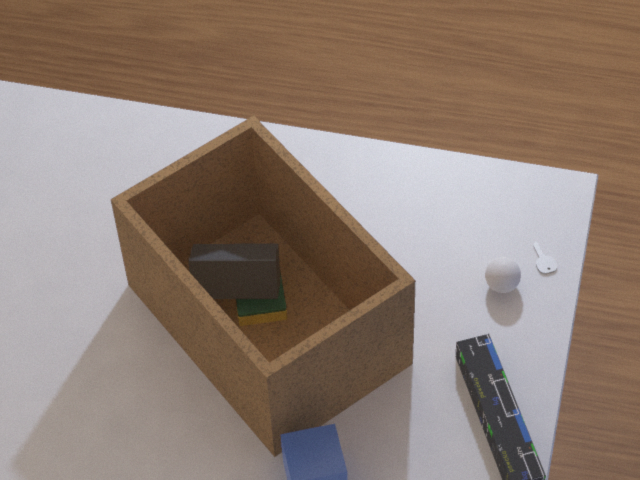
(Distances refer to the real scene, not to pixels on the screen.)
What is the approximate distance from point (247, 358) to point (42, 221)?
0.445 meters

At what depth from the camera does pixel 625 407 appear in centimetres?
262.6

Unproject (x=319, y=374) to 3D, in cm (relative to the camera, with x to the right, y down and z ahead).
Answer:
(-0.1, 14.6, 182.7)

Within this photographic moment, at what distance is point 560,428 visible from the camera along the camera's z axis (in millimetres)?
2607

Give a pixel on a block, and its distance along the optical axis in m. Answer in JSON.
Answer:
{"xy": [237, 270], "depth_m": 1.949}

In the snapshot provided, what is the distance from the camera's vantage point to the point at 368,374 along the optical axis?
6.247ft

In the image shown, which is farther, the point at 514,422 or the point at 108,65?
the point at 108,65

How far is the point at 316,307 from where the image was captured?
79.04 inches

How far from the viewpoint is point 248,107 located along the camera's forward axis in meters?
3.013

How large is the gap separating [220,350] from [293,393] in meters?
0.097

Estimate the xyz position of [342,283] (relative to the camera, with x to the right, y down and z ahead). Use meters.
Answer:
(0.026, 0.051, 1.977)

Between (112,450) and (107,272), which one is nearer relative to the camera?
(112,450)

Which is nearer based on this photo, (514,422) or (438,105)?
(514,422)

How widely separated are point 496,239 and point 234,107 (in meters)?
1.047

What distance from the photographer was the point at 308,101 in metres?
3.018

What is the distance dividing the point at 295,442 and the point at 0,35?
1.542 meters

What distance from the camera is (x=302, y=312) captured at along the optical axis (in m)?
2.004

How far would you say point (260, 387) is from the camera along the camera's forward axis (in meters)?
1.794
